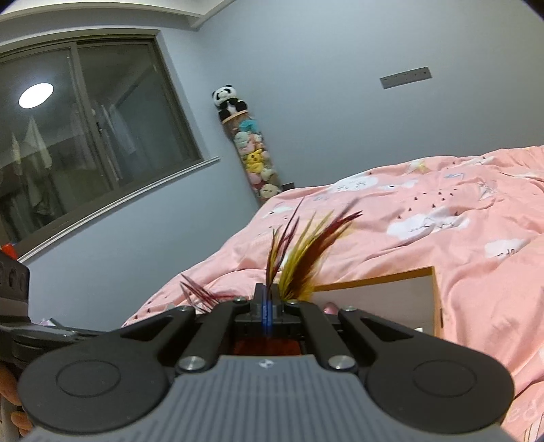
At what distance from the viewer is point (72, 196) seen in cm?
122.4

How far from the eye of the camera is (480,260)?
361 mm

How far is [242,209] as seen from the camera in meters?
2.33

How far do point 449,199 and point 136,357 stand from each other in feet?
2.53

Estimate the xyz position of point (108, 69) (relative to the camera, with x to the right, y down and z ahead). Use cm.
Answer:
(-125.2, -126.1, 141.9)

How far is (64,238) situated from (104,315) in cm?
49.3

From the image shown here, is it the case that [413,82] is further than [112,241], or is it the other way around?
[413,82]

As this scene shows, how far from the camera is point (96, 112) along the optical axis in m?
1.38

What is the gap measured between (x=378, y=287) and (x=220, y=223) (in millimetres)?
1842

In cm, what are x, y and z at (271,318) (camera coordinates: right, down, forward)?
(0.2, 3.6, 9.7)

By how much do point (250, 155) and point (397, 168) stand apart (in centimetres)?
147.0

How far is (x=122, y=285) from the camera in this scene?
4.362 feet

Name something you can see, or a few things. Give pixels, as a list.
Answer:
- feather toy (299, 252)

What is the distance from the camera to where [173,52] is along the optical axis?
72.53 inches

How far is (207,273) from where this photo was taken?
72.7 cm

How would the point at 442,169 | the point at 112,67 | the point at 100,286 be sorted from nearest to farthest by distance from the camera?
the point at 442,169, the point at 100,286, the point at 112,67

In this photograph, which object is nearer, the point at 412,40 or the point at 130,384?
the point at 130,384

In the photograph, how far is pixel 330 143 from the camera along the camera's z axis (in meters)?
2.05
